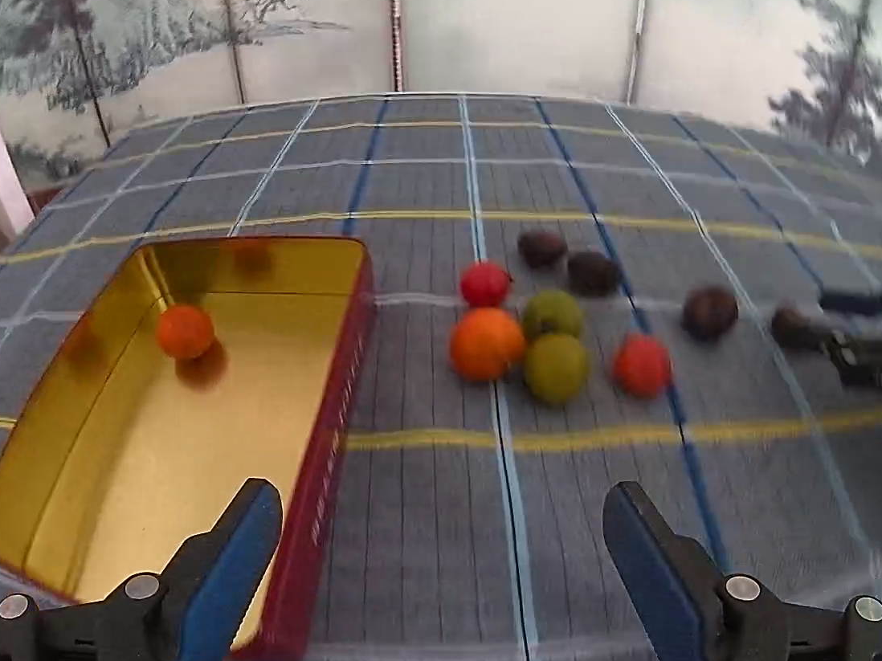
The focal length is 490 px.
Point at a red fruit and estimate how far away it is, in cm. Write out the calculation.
Position in the image: (484, 284)
Opposite edges: (459, 284), (510, 284)
Size in pixels = 510 - 459 = 51 px
Real size ≈ 3.2 cm
Distance from the camera = focal length * real size / size in pixels = 490 * 3.2 / 51 = 30.7 cm
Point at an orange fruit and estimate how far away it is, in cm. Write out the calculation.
Position in the image: (488, 342)
Opposite edges: (455, 371), (513, 318)
Size in pixels = sqrt((513 - 455)^2 + (371 - 318)^2) = 79 px
Real size ≈ 4.2 cm
Distance from the camera = focal length * real size / size in pixels = 490 * 4.2 / 79 = 26.1 cm
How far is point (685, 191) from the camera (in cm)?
45.0
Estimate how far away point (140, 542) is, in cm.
20.8
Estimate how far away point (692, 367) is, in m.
0.285
